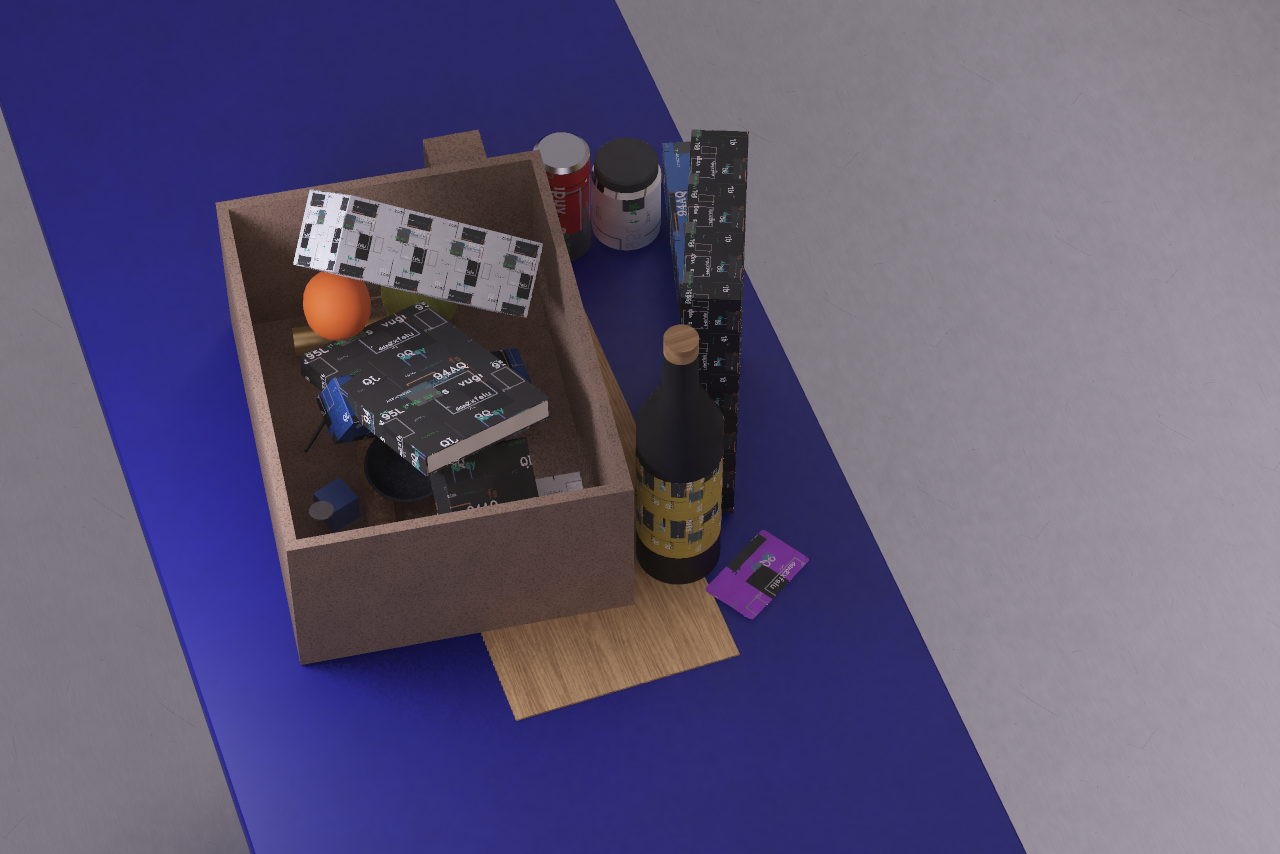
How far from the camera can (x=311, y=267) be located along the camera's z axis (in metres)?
3.300

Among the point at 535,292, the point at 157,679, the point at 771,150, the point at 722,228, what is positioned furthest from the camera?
the point at 771,150

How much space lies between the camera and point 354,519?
11.183 feet

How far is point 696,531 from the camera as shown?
130.38 inches

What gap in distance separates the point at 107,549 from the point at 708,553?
136.8 centimetres

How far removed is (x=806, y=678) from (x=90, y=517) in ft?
4.885

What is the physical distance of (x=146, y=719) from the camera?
14.357 feet

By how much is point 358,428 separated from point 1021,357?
1555 millimetres

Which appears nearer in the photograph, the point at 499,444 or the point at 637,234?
the point at 499,444

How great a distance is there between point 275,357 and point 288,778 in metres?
0.463

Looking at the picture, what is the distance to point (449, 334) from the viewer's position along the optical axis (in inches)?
133.51

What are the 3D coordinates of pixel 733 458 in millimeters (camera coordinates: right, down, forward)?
(83, 28, 3356)

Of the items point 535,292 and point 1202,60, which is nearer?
point 535,292

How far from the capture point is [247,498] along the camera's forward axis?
3431 mm

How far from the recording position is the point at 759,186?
4.884m

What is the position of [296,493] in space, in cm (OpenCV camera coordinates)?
(-31.2, 6.0, 342.8)

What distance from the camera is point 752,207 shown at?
4.861 meters

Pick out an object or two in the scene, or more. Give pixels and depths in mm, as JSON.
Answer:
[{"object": "bottle", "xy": [679, 469], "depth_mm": 3236}, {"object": "book", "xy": [427, 388], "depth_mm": 3326}]
